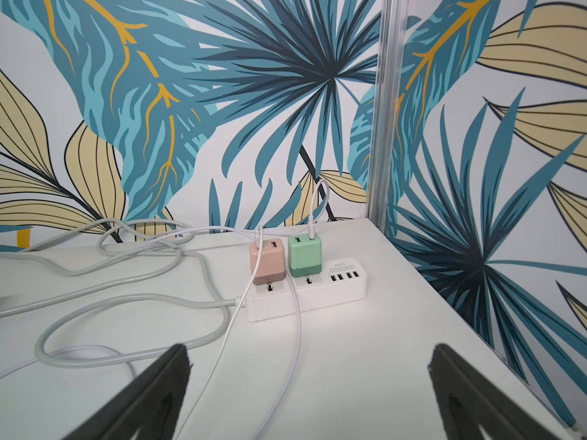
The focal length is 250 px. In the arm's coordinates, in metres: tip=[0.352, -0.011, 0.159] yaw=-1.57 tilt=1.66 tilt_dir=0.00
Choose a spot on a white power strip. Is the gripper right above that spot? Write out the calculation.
White power strip: pixel (304, 295)
Going straight down, the gripper lands: below the image
Gap right in the image ~ -0.010 m
Gap up in the image ~ 0.183 m
Image right, in the arm's axes = (cos(yaw), sin(yaw)) = (cos(-1.57), sin(-1.57)) = (0.001, -1.000)
Image up, in the arm's axes = (-sin(yaw), cos(yaw)) = (1.000, 0.001)
Move = gap right * image right + gap up * image up = -0.010 * (0.001, -1.000) + 0.183 * (1.000, 0.001) = (0.183, 0.010) m
New position = tip + move = (0.352, -0.011) + (0.183, 0.010) = (0.535, -0.001) m
Length of the move = sqrt(0.183**2 + 0.010**2) = 0.183 m
Lined up (within 0.02 m)? 0.183 >= 0.02, so no
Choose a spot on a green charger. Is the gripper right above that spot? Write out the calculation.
Green charger: pixel (304, 255)
Going straight down, the gripper lands: below the image
Gap right in the image ~ -0.010 m
Gap up in the image ~ 0.205 m
Image right, in the arm's axes = (cos(yaw), sin(yaw)) = (cos(-1.57), sin(-1.57)) = (0.001, -1.000)
Image up, in the arm's axes = (-sin(yaw), cos(yaw)) = (1.000, 0.001)
Move = gap right * image right + gap up * image up = -0.010 * (0.001, -1.000) + 0.205 * (1.000, 0.001) = (0.205, 0.010) m
New position = tip + move = (0.352, -0.011) + (0.205, 0.010) = (0.557, -0.001) m
Length of the move = sqrt(0.205**2 + 0.010**2) = 0.205 m
Lined up (within 0.02 m)? 0.205 >= 0.02, so no
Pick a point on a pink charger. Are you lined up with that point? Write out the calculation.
Pink charger: pixel (267, 262)
Going straight down, the gripper lands: below the image
Gap right in the image ~ -0.055 m
Gap up in the image ~ 0.190 m
Image right, in the arm's axes = (cos(yaw), sin(yaw)) = (cos(-1.57), sin(-1.57)) = (0.001, -1.000)
Image up, in the arm's axes = (-sin(yaw), cos(yaw)) = (1.000, 0.001)
Move = gap right * image right + gap up * image up = -0.055 * (0.001, -1.000) + 0.190 * (1.000, 0.001) = (0.190, 0.055) m
New position = tip + move = (0.352, -0.011) + (0.190, 0.055) = (0.542, 0.044) m
Length of the move = sqrt(0.190**2 + 0.055**2) = 0.198 m
Lined up (within 0.02 m)? 0.198 >= 0.02, so no
